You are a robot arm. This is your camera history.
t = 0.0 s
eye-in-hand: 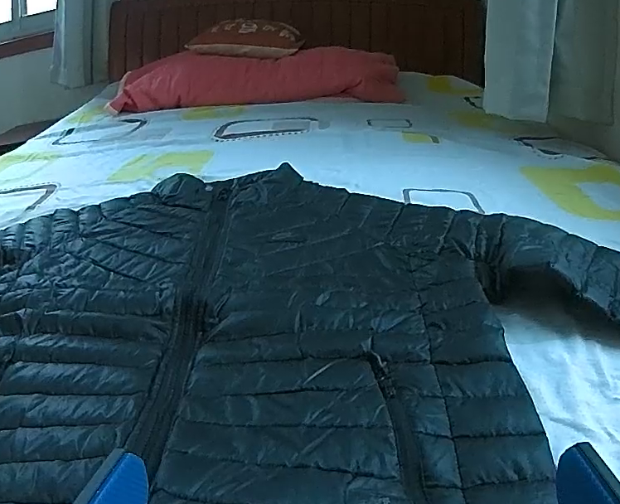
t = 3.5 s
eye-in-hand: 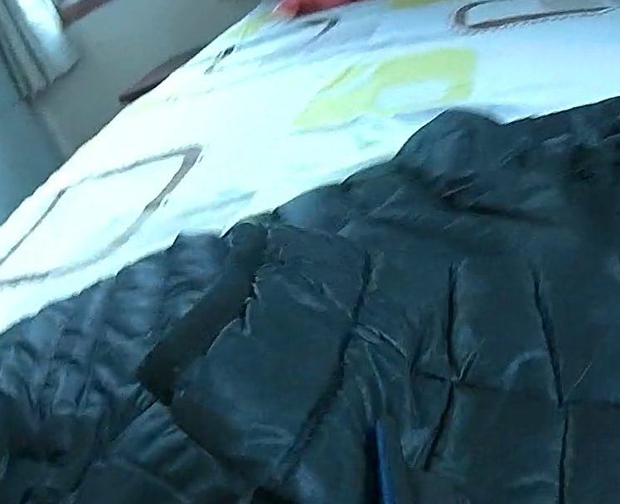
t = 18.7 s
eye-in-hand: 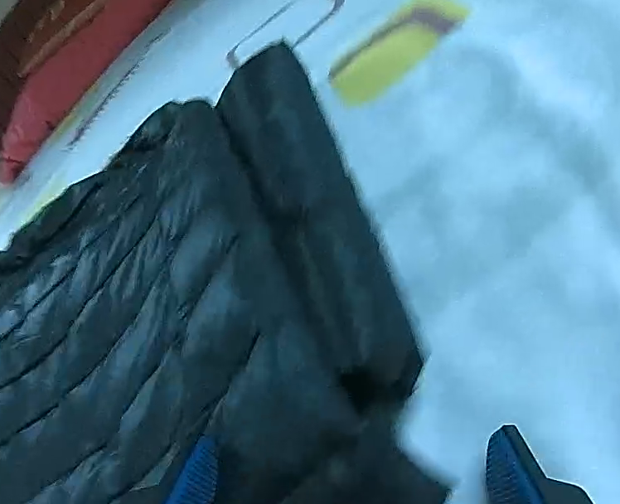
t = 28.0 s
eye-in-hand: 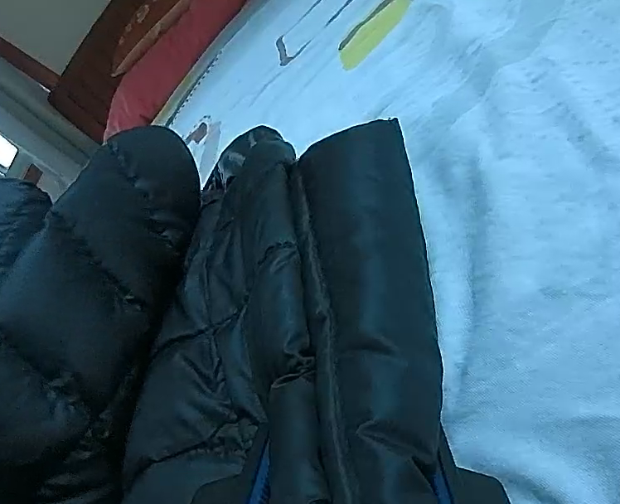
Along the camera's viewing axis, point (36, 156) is 67in out.
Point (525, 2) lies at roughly 6in from the camera.
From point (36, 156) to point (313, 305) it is 76in.
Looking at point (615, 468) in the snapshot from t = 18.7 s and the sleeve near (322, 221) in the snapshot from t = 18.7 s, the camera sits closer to point (615, 468) in the snapshot from t = 18.7 s.
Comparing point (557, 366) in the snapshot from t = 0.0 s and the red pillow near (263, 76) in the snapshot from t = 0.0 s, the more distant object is the red pillow near (263, 76) in the snapshot from t = 0.0 s.
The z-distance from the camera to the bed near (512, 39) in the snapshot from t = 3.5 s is 20in.
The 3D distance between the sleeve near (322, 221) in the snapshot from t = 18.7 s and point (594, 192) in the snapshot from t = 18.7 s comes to 3in.
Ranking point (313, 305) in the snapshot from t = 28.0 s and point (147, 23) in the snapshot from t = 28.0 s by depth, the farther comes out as point (147, 23) in the snapshot from t = 28.0 s.
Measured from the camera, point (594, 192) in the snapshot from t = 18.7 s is 6in away.
